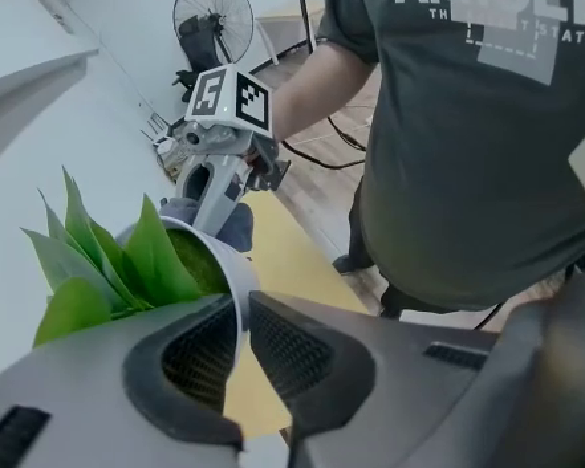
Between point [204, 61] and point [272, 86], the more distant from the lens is point [272, 86].
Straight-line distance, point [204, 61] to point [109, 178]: 1837 millimetres.
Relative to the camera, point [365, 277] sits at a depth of 1162 millimetres.
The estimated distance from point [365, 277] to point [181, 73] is 2606 millimetres.
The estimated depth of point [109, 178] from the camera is 690 millimetres.
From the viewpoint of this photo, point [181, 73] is 1537 millimetres away.
